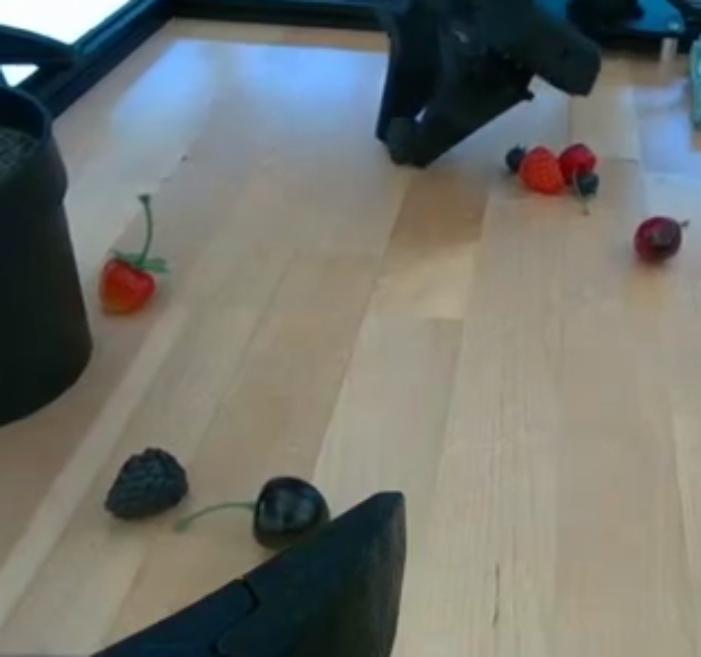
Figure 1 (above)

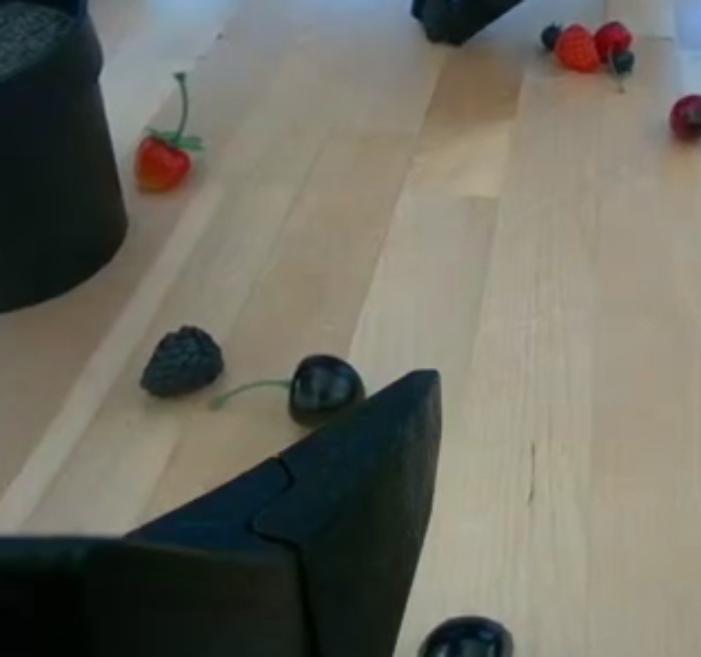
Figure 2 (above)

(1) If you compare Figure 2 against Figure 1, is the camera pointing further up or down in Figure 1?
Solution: Up.
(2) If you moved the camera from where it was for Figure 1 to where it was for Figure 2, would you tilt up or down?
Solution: Down.
